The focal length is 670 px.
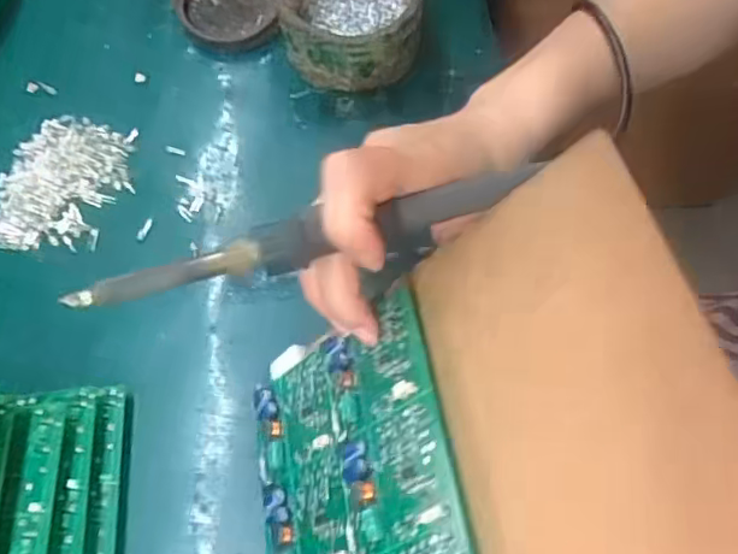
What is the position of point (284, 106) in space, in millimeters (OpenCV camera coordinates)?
(-50, -107, 419)

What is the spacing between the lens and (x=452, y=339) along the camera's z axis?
0.846ft

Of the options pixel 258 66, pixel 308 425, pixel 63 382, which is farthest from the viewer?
pixel 258 66

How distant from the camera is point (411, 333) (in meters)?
0.27

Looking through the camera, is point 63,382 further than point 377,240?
Yes

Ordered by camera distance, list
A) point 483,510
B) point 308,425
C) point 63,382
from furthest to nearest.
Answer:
point 63,382
point 308,425
point 483,510

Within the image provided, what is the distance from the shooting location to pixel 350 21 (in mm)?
419

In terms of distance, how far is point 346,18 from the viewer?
421 millimetres

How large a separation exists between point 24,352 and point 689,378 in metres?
0.31

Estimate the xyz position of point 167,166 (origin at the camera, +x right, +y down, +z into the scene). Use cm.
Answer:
(-11.5, -6.5, 40.0)

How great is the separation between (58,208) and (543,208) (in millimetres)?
276

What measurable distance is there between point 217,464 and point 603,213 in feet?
0.69

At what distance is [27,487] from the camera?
292 millimetres

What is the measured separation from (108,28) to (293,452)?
31.9 centimetres

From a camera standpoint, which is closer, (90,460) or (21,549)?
(21,549)

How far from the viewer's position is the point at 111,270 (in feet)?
1.22

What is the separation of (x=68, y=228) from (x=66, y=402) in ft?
0.36

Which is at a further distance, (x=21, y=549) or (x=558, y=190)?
(x=21, y=549)

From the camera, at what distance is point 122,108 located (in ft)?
1.38

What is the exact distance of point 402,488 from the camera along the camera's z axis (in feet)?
0.81

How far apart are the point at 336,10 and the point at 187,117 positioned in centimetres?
11.7

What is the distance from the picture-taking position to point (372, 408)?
267mm

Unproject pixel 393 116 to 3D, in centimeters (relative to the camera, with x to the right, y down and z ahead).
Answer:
(1.7, -10.2, 41.8)
